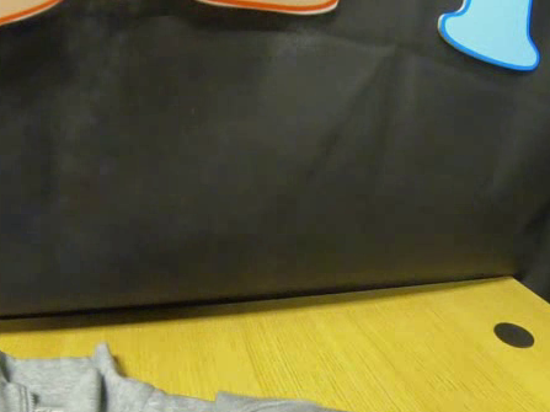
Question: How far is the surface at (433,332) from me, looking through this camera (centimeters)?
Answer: 35.4 centimeters

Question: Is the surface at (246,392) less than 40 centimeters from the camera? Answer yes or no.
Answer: Yes

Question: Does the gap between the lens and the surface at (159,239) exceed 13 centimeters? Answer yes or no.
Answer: Yes

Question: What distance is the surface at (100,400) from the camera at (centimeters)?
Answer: 23.6 centimeters

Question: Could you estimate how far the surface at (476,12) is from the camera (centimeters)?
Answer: 35.0 centimeters

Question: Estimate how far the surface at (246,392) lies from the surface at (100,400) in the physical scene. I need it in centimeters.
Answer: 11.6 centimeters

